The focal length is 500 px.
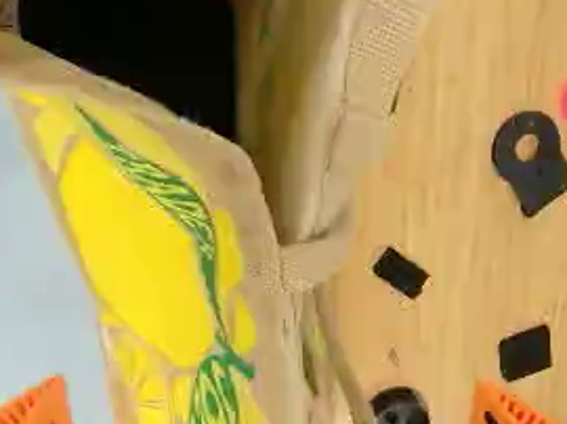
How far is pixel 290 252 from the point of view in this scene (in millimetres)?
194

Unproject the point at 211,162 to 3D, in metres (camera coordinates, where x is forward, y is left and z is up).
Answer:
(0.189, 0.027, 0.018)

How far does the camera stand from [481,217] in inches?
21.93

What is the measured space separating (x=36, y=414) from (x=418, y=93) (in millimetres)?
458

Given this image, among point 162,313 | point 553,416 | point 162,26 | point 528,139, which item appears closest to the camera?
point 162,313

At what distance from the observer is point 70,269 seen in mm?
1107

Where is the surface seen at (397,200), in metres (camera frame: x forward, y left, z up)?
(0.532, -0.118, 0.010)

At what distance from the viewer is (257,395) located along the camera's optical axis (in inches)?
9.41

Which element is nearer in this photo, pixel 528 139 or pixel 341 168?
pixel 341 168

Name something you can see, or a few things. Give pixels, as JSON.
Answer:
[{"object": "bag", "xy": [208, 366]}]

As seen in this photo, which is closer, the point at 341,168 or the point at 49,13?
the point at 341,168

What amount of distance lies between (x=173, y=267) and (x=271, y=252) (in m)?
0.150

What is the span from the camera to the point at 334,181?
198 millimetres

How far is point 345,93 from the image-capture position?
0.619ft

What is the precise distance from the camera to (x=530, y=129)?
0.542 meters

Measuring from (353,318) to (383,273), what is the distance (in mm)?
58

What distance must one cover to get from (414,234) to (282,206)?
1.181ft

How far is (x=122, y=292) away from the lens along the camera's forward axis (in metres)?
0.390
